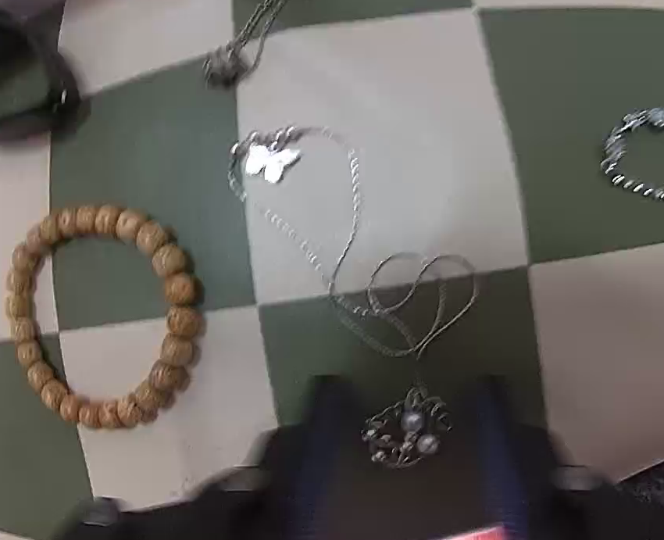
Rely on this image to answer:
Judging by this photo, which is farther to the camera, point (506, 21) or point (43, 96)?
point (43, 96)

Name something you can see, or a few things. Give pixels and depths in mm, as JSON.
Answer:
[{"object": "pendant", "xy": [407, 429], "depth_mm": 128}]

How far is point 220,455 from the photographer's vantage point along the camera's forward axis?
13.6 cm

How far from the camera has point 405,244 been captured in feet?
0.424

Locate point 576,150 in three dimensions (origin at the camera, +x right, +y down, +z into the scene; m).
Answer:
(0.070, -0.035, 0.122)

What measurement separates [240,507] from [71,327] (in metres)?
0.105

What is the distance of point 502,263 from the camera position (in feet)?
0.409

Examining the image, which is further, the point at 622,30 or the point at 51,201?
the point at 51,201

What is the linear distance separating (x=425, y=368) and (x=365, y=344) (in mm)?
18

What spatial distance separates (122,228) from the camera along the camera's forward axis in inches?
5.40

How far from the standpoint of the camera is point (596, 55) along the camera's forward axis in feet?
0.398

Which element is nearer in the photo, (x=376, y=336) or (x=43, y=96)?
(x=376, y=336)

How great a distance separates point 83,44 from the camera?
151mm

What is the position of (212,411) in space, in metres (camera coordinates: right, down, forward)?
(-0.037, 0.042, 0.137)

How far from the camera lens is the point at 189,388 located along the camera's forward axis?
13.9 centimetres

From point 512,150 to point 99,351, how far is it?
143mm

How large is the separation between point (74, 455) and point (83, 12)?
165 mm

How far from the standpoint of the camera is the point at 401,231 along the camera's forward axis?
0.425ft
